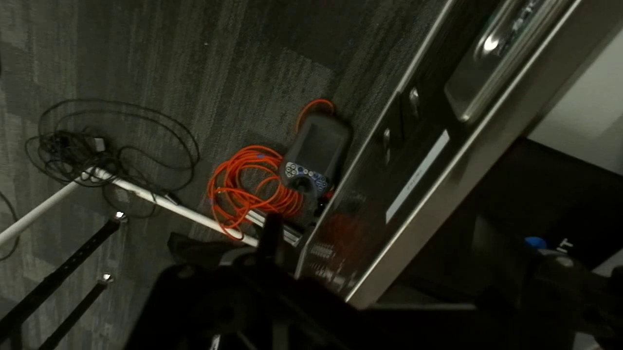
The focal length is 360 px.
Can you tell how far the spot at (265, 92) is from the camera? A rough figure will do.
110 cm
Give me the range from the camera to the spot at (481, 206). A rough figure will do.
22 cm
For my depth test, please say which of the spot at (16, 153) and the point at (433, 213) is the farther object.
the spot at (16, 153)
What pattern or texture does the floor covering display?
Streaked grey carpet texture
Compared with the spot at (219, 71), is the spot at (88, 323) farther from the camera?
yep
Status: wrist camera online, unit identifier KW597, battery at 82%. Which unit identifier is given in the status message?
KW597
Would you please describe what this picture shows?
The picture shows a dim view of a carpeted floor with a coiled orange cable, a dark handheld device with buttons, tangled black cables, white and black poles, and a large dark appliance-like object with metallic trim.
